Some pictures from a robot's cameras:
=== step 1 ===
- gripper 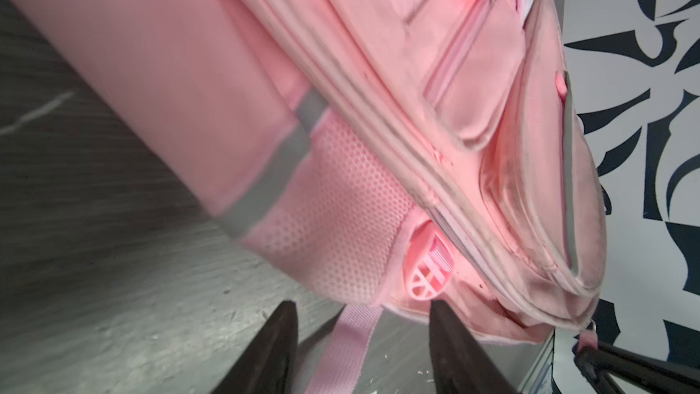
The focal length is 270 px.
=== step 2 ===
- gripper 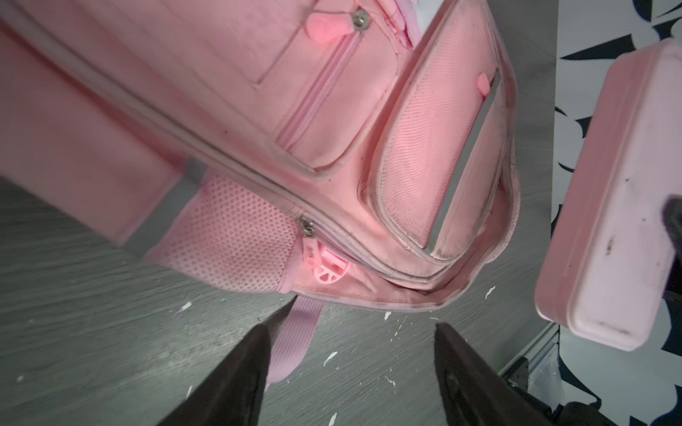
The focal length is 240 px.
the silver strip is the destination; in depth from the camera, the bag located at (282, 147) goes farther
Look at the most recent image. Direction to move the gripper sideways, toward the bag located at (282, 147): left.
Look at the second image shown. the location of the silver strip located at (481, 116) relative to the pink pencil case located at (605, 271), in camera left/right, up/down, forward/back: 0.05 m left, 0.13 m up and 0.06 m forward
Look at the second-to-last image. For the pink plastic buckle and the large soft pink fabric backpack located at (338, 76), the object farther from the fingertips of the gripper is the large soft pink fabric backpack.
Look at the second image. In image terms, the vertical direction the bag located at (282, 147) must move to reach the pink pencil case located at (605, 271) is down.
